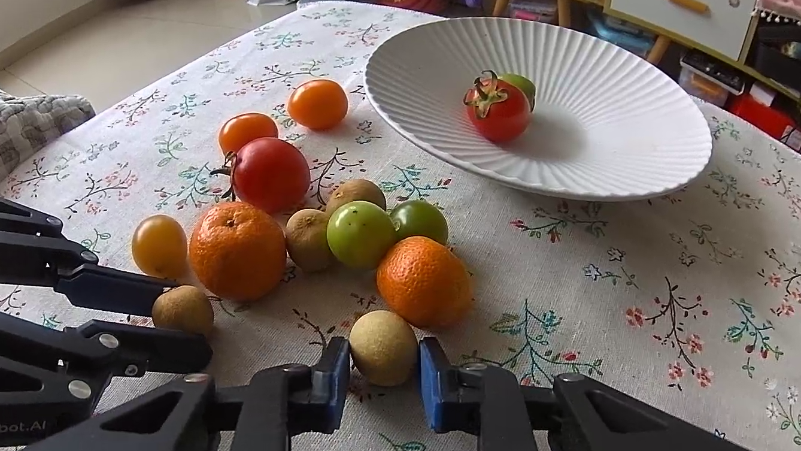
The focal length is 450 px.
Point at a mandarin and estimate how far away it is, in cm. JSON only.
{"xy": [421, 280], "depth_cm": 15.7}
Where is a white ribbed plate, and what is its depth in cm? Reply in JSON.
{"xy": [614, 130], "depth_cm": 24.8}
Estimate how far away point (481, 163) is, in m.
0.190
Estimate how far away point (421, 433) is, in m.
0.148
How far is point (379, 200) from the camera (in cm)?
20.8
